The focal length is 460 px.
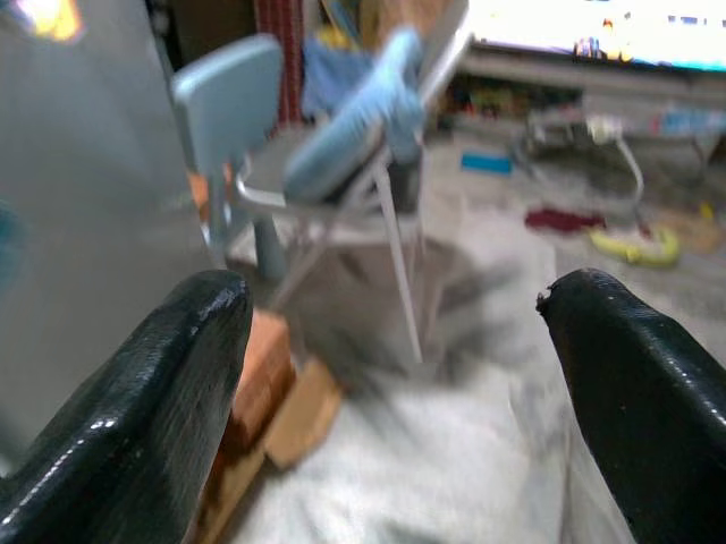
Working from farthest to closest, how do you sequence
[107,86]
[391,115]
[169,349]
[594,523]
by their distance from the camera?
[594,523] → [391,115] → [107,86] → [169,349]

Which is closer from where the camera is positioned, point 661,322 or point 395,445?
point 661,322

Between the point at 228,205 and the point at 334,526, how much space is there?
651 millimetres

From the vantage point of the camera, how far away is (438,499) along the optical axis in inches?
33.21

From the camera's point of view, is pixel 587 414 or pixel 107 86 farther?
pixel 107 86

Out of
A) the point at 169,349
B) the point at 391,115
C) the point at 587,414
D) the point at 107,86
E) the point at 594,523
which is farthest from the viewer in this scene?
the point at 594,523

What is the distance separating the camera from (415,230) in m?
0.899

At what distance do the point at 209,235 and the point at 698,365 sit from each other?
0.969 meters

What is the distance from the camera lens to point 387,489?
0.854 metres

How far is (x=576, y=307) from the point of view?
9.2 cm

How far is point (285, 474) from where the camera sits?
2.843ft

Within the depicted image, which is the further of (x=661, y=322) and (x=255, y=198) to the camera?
(x=255, y=198)

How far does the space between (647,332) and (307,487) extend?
88.4cm

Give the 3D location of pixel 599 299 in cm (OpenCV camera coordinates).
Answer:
(4.4, 0.6, 8.7)

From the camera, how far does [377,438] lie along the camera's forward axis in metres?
0.928

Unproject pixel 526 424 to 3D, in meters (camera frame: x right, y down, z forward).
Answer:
(0.343, 0.330, 0.965)

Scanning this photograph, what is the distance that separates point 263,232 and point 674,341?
3.866 feet

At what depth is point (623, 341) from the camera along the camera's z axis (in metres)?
0.076

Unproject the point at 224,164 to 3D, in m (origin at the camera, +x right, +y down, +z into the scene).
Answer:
(-0.269, -0.197, 0.904)

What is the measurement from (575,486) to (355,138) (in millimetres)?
755

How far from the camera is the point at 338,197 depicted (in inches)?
32.82

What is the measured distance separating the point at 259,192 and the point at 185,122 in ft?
0.599

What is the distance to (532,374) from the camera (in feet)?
3.510
